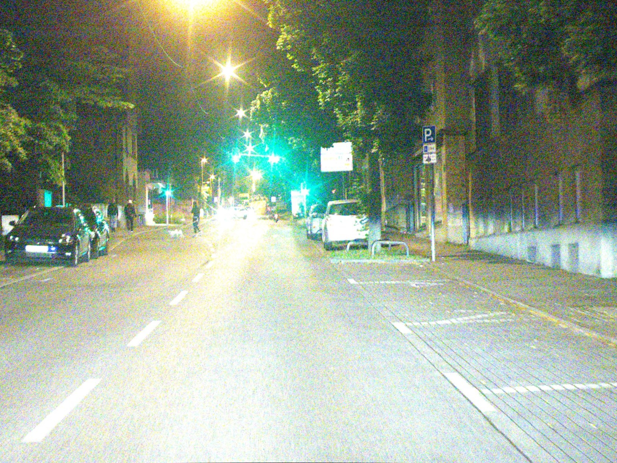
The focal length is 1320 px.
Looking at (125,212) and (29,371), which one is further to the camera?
(125,212)

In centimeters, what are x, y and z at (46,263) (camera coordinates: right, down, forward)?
(-608, 74, 3053)

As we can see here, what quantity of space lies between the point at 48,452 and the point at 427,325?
8650 mm

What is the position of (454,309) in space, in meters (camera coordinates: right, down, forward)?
(2.00, 1.07, 18.24)

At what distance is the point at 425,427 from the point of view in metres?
8.95

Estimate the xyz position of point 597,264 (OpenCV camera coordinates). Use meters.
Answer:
(5.20, 0.58, 23.89)

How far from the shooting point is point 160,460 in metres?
7.79

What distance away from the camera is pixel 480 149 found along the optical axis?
3760 centimetres

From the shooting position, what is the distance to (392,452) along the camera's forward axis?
806 cm

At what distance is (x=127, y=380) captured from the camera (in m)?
11.2

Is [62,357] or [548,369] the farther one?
[62,357]

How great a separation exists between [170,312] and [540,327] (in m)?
5.18

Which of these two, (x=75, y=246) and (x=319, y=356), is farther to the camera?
(x=75, y=246)

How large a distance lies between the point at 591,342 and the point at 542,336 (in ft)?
2.49

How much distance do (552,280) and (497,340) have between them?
833cm

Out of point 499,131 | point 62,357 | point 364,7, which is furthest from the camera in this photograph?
point 499,131

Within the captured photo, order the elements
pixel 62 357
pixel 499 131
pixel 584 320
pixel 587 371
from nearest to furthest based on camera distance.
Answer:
1. pixel 587 371
2. pixel 62 357
3. pixel 584 320
4. pixel 499 131

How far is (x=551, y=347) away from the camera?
44.4 ft

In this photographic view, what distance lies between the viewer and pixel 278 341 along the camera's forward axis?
47.4ft

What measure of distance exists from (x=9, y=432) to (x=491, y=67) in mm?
28668

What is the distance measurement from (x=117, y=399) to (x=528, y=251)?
2158 cm

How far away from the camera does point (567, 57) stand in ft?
56.8

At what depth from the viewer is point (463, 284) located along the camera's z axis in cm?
2323
